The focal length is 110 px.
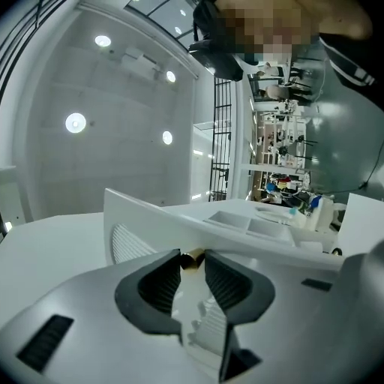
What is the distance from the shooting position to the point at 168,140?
500.7cm

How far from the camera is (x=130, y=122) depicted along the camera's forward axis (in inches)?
155.07

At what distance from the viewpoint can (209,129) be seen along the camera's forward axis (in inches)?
229.81

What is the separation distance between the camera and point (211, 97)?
480.7 cm

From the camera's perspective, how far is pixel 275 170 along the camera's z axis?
3685 millimetres

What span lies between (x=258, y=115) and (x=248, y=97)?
42.97 inches

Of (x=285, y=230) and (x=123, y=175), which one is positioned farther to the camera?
(x=123, y=175)

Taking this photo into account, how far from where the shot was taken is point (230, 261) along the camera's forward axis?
83 mm

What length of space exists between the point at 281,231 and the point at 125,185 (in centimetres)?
510.8

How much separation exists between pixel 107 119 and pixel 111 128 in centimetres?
39.2

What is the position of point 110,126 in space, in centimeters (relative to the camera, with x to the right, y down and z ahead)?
(-309.1, -248.2, 341.9)

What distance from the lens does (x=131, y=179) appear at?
4.520 meters

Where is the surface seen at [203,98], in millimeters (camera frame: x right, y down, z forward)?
(623, -5012, 5052)

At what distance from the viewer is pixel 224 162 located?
5.427 m

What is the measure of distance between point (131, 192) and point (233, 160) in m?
4.701

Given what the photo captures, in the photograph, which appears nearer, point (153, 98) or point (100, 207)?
point (100, 207)

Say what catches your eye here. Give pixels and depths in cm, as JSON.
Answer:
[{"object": "small brass knob", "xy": [193, 259], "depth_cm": 10.5}]

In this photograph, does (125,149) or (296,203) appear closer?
(296,203)
